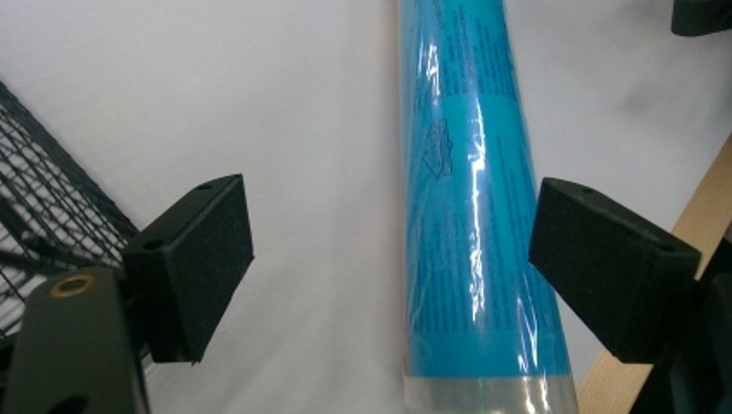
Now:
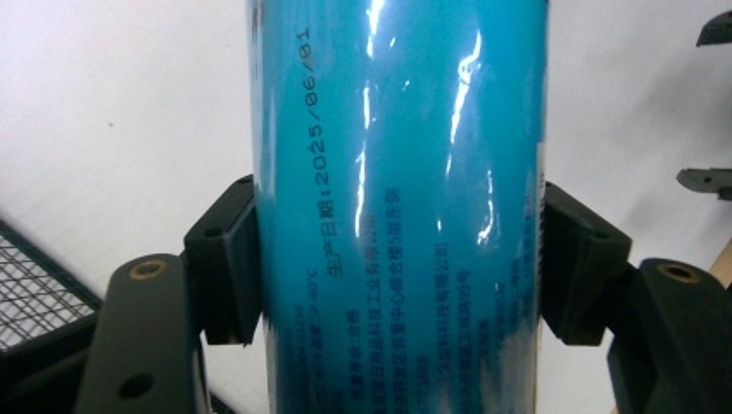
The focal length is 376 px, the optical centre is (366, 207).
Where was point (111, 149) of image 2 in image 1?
out of view
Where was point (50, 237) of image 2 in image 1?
out of view
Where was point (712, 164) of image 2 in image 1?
[703, 62]
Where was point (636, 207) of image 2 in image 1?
[629, 90]
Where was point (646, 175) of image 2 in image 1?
[635, 63]
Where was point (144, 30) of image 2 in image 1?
out of view
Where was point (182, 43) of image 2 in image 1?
out of view
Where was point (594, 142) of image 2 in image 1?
[577, 33]
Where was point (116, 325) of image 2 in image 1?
on the gripper
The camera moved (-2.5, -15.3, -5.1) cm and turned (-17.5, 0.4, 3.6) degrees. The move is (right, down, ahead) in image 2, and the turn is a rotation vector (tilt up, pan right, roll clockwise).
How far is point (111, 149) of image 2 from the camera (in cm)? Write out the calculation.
Same point in image 1: out of view, so can't triangulate
Depth by eye ≈ 23.9 cm
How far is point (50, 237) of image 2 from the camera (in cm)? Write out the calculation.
Same point in image 1: out of view, so can't triangulate
Depth by eye ≈ 23.3 cm
